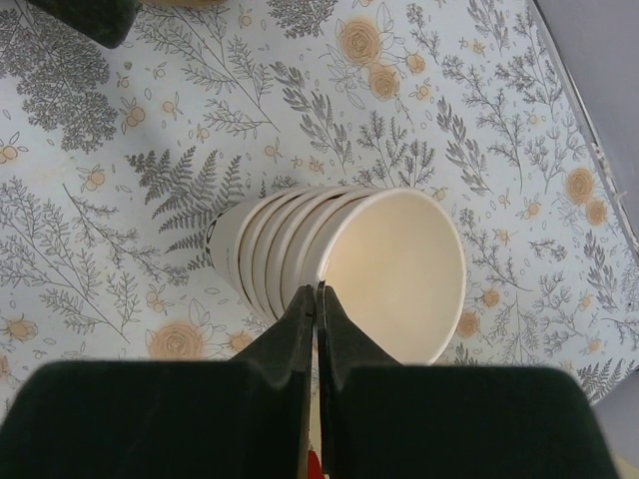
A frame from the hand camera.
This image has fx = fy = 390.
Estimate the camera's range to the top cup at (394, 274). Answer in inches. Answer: 8.3 inches
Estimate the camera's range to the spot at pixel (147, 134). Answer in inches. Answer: 12.4 inches
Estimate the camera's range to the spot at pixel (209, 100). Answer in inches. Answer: 12.7 inches
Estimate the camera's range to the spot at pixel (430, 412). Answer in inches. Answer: 1.2 inches
